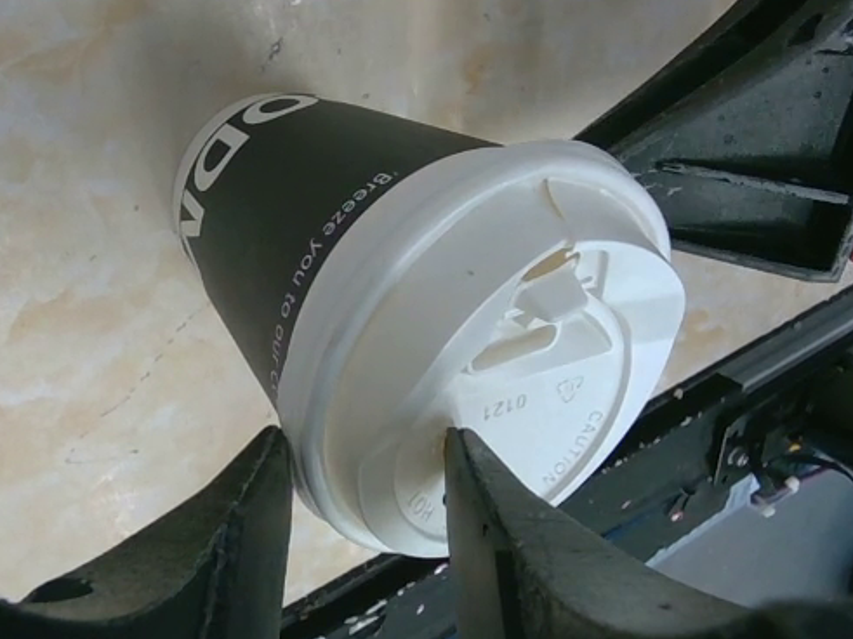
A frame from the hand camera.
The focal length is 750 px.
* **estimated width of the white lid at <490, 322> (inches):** 3
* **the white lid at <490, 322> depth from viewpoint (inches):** 5
